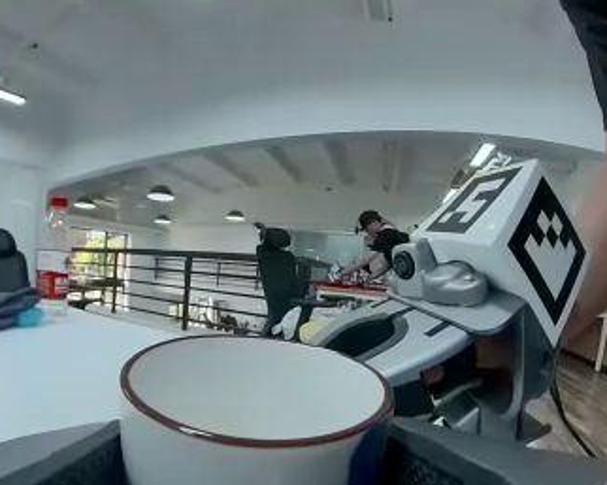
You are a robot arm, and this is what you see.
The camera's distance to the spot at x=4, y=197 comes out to 3.05 meters.
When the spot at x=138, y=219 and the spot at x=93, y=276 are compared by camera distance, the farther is the spot at x=138, y=219.
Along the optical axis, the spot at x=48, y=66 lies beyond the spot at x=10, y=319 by 2.55 meters.
